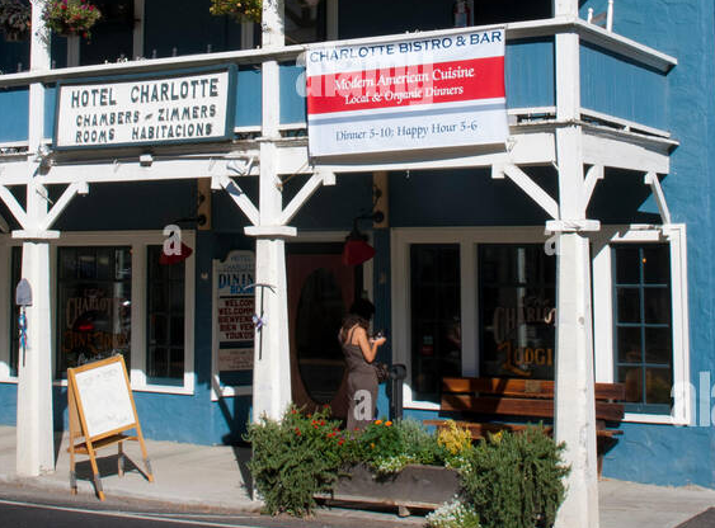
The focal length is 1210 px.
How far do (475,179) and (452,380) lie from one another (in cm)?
227

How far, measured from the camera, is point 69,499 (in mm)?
12747

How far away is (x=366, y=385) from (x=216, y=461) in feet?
10.7

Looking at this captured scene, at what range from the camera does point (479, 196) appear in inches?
546

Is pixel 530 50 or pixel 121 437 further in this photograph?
pixel 121 437

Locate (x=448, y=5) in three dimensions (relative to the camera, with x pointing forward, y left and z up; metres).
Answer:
(13.98, -1.07, 3.02)

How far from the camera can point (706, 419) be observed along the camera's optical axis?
12.9 metres

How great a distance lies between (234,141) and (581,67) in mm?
3860

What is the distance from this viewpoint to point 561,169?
1079 cm

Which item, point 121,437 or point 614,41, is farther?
point 121,437

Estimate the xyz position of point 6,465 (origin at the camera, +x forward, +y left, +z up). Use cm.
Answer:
(1455, 409, -233)

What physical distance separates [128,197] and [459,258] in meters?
4.95

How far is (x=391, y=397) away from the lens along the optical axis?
14.2m

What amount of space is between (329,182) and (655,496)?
4.55 m

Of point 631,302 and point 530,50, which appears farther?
point 631,302

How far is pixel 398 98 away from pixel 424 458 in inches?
132

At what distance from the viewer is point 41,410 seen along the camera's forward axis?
13903mm

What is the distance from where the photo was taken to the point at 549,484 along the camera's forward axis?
10.6m

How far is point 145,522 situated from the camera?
11.5 m

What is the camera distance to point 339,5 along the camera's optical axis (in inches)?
577

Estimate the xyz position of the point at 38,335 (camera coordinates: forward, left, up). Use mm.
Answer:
(13672, 3539, -783)
